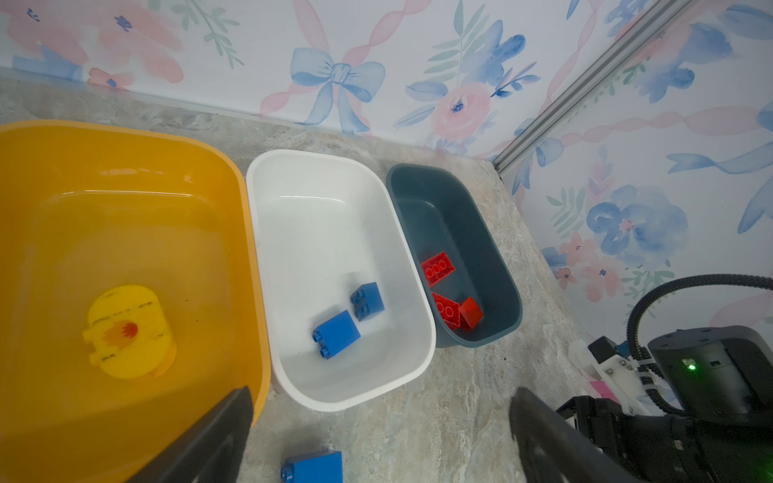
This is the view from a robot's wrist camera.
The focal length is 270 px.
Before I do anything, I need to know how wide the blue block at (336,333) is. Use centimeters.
4.1 centimeters.
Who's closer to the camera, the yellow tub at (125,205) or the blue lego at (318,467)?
The blue lego.
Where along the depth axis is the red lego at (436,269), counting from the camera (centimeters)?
38.9 centimeters.
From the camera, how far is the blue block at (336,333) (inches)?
11.0 inches.
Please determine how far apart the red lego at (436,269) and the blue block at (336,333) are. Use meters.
0.175 meters.
